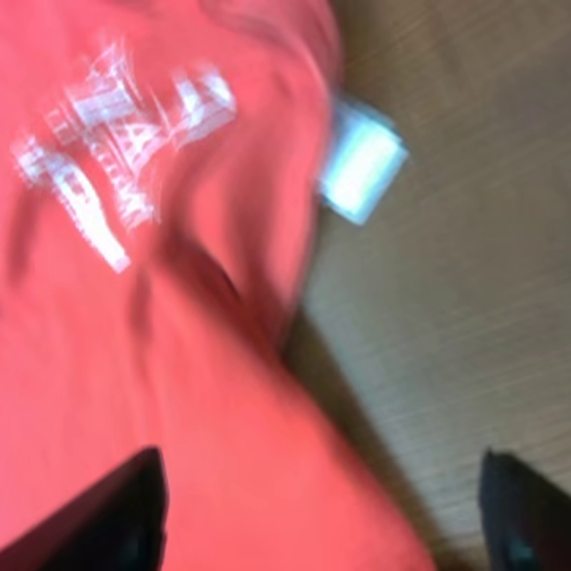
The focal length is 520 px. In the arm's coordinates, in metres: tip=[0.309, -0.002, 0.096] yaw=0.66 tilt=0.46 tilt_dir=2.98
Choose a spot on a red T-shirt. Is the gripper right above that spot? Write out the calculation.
Red T-shirt: pixel (80, 143)
Spot straight below the gripper: (426, 349)
Offset right in the image ≈ -0.163 m
Offset up in the image ≈ 0.086 m
Image right, in the arm's axes = (cos(yaw), sin(yaw)) = (cos(0.66), sin(0.66)) = (0.790, 0.613)
Image up, in the arm's axes = (-sin(yaw), cos(yaw)) = (-0.613, 0.790)
Move = offset right · image right + offset up · image up = -0.163 · (0.790, 0.613) + 0.086 · (-0.613, 0.790) = (-0.181, -0.032) m
New position = tip + move = (0.309, -0.002) + (-0.181, -0.032) = (0.128, -0.034) m
Distance to move = √((-0.181)² + (-0.032)²) = 0.184 m
Lined up (within 0.02 m)? 0.184 ≥ 0.02, so no
